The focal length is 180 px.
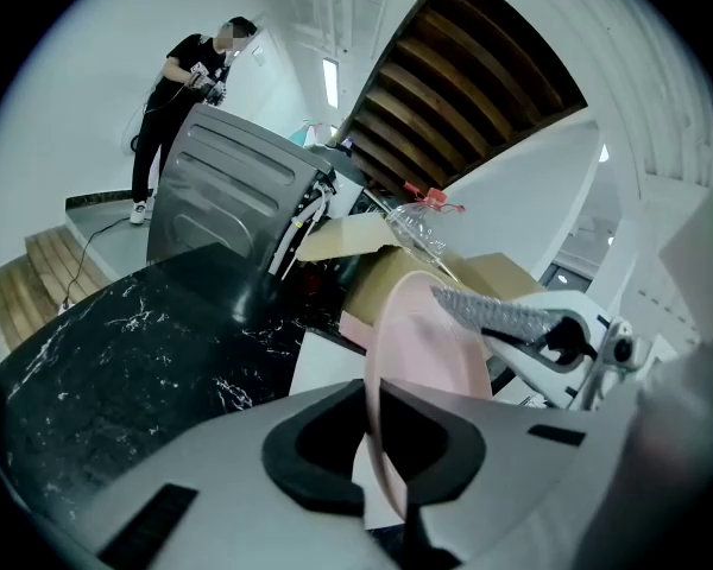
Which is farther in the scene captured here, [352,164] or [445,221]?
[445,221]

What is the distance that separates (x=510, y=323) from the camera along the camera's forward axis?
0.318ft

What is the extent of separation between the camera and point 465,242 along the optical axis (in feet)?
4.110

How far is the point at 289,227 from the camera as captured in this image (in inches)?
19.13

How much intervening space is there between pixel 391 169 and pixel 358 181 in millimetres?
1022

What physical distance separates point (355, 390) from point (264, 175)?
0.541 meters

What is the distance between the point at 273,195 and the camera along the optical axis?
439mm

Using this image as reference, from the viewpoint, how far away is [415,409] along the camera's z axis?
68 mm

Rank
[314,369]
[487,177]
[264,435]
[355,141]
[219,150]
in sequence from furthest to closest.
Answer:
[355,141], [487,177], [219,150], [314,369], [264,435]

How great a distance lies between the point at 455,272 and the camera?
921 mm

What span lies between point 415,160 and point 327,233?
173.0 cm

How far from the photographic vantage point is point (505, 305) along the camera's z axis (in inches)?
3.72

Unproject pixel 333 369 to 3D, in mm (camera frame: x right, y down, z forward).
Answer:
(-41, 149, 295)

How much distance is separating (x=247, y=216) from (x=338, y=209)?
0.805 m

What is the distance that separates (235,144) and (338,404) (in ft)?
2.049

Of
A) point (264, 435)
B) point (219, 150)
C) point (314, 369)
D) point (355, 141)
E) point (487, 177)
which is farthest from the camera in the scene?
point (355, 141)

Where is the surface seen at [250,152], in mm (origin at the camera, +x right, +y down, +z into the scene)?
(-290, -359, 384)

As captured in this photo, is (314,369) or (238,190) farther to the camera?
(238,190)

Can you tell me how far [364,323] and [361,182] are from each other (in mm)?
1083

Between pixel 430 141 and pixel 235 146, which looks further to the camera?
pixel 430 141

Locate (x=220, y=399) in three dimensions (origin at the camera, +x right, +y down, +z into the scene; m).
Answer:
(-0.140, 0.117, 0.140)

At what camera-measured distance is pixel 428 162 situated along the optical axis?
1621 mm

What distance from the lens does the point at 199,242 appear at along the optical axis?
466 mm
